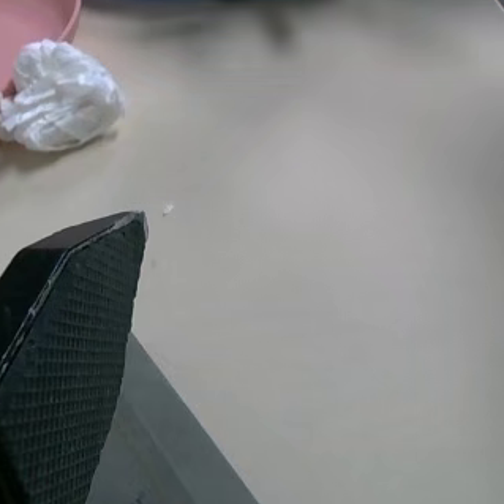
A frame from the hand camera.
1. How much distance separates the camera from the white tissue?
292 mm
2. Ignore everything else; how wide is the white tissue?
49 mm
